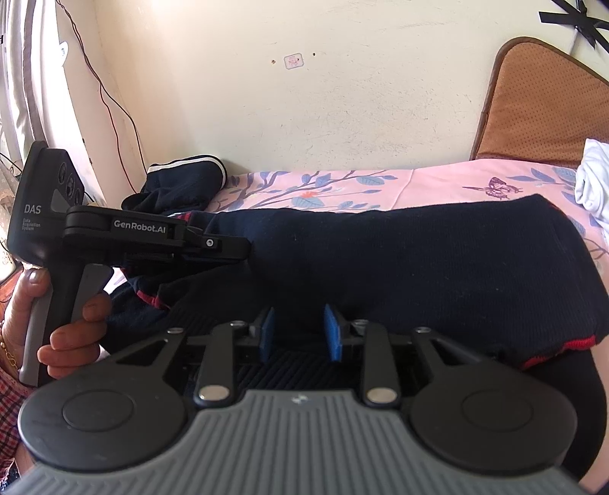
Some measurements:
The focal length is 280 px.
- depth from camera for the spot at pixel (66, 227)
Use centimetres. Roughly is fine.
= 12
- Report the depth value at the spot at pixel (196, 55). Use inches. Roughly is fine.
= 19
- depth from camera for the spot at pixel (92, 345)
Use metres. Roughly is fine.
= 0.16
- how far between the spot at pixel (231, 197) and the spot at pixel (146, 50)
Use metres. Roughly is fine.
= 0.54
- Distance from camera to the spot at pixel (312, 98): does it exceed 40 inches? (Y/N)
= N
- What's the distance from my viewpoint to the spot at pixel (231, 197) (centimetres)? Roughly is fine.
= 55
